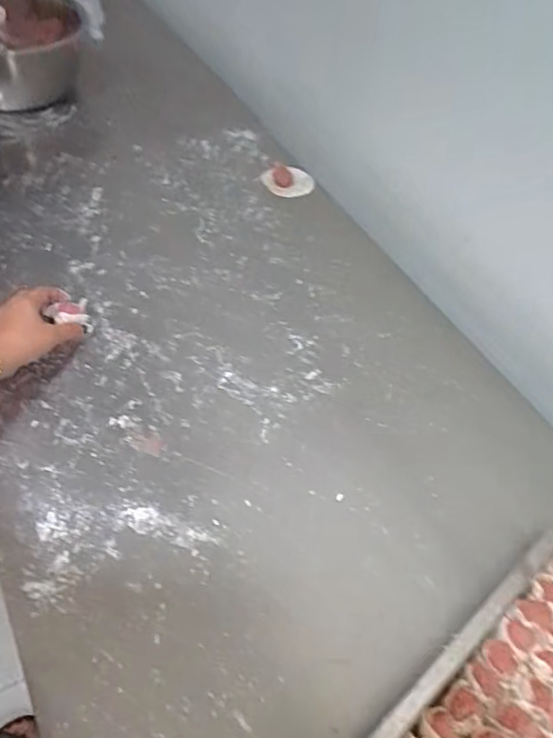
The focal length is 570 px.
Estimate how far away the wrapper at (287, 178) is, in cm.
94.3
